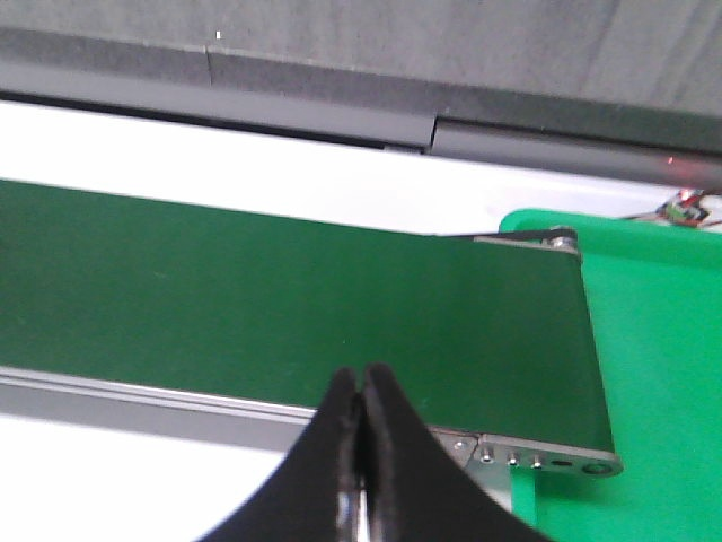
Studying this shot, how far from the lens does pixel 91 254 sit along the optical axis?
37.9 centimetres

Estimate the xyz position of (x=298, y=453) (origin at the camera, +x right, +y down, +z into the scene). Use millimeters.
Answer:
(-8, 28, 80)

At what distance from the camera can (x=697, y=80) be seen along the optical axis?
54.1 cm

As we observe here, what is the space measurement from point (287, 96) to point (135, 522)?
0.385 meters

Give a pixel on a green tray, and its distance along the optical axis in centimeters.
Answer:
[660,374], 43.0 centimeters

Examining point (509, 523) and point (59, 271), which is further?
point (59, 271)

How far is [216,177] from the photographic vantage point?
1.767 ft

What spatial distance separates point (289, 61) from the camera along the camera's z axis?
0.512 metres

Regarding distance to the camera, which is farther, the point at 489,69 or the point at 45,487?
the point at 489,69

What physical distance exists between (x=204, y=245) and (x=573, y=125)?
358 millimetres

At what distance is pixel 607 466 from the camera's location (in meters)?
0.317

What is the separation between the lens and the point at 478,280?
0.389 metres

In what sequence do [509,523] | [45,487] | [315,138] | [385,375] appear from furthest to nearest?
[315,138] > [45,487] > [385,375] > [509,523]

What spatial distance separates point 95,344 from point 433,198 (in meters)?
0.329

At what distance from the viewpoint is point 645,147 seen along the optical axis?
55.6 cm

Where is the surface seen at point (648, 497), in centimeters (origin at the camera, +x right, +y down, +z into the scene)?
(19.1, 15.7, 36.8)

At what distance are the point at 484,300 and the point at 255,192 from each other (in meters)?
0.254

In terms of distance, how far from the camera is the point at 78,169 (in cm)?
52.9
